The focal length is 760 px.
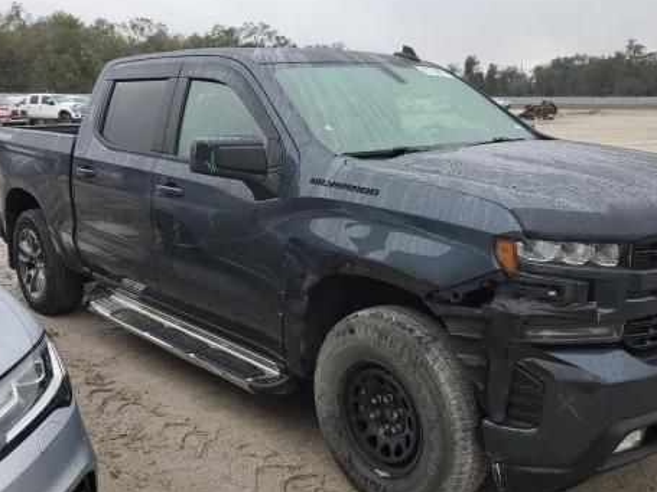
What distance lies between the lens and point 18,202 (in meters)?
5.85

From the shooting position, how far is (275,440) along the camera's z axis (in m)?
3.73

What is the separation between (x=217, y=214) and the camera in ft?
12.1

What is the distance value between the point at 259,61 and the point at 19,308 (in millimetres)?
1811

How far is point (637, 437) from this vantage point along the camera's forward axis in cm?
263

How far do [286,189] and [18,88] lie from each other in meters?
78.7

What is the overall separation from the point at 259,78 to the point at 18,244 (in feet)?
10.1

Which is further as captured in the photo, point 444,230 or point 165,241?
point 165,241

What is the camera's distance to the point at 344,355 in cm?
308

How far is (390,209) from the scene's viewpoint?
2.88 m

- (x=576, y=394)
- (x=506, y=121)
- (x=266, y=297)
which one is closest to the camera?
(x=576, y=394)

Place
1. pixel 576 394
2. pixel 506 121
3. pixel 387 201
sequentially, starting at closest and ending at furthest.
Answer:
1. pixel 576 394
2. pixel 387 201
3. pixel 506 121

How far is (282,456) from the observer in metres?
3.56

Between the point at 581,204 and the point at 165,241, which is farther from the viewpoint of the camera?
the point at 165,241

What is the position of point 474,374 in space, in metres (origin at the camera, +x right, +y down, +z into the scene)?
(0.51, 0.45, 2.63)

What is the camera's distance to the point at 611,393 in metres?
2.43

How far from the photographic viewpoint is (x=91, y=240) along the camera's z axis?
482 centimetres

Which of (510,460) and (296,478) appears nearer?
(510,460)

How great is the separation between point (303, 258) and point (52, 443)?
1399mm

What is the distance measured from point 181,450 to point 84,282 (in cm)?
245

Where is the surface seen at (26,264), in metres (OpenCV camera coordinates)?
(-2.28, 0.14, 5.80)

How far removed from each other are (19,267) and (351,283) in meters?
3.66

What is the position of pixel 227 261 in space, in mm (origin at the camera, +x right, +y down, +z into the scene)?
(-483, 77, 3643)
